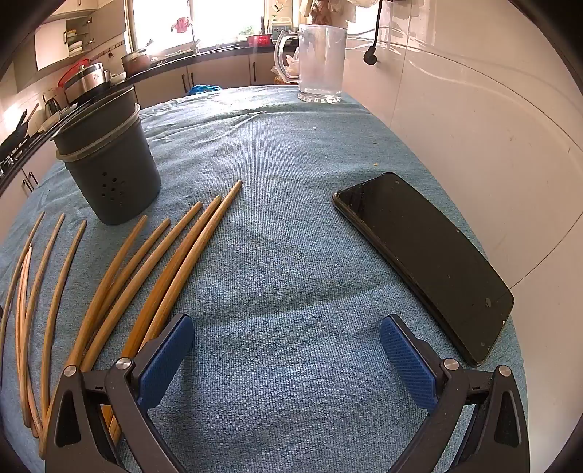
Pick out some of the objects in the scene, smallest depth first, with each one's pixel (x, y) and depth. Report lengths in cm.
1. wooden chopstick: [131, 346]; 9.5 cm
2. black smartphone: [469, 300]; 10.8 cm
3. wooden chopstick: [118, 282]; 11.9 cm

